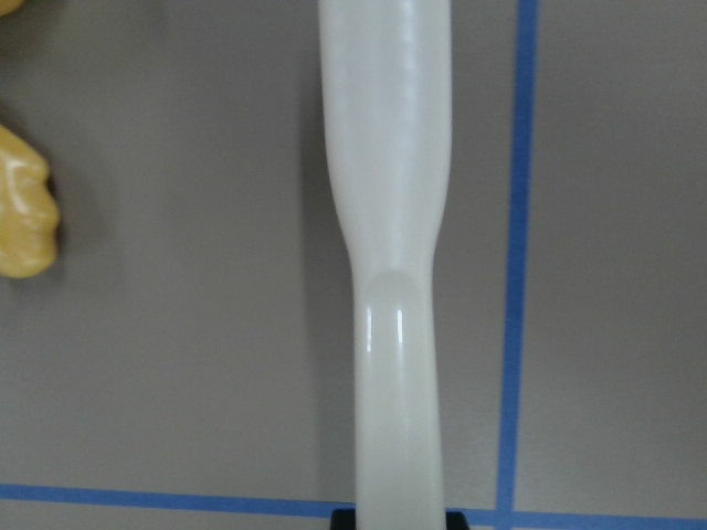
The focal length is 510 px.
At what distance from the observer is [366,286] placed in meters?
0.146

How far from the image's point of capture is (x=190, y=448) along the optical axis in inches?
11.71

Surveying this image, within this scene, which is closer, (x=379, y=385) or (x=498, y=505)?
(x=379, y=385)

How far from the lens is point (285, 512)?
0.299 metres

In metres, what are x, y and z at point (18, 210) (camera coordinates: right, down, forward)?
(-0.174, -0.027, 0.263)

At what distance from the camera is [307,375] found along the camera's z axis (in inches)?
11.27

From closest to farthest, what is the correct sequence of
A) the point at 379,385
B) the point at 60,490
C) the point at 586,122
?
the point at 379,385
the point at 586,122
the point at 60,490

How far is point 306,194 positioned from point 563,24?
153 millimetres

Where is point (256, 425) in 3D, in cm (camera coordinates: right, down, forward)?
(-5.6, 9.3, 29.3)

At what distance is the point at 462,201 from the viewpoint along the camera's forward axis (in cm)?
26.6

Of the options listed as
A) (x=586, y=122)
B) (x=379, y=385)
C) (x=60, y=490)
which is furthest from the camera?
(x=60, y=490)

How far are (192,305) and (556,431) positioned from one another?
213 mm

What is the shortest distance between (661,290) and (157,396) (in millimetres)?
282

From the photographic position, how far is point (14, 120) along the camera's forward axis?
0.913 feet

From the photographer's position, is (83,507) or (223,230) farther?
(83,507)

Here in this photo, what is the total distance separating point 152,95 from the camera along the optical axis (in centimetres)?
27.0

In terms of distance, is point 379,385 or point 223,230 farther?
point 223,230

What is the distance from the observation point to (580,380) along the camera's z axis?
10.86 inches

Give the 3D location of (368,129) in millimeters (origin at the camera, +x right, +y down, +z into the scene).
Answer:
(4, -42, 161)

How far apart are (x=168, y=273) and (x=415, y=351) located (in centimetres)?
18.7

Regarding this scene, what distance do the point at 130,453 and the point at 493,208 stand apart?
25.0 cm

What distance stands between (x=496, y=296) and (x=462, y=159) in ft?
0.244

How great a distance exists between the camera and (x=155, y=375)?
0.293 meters
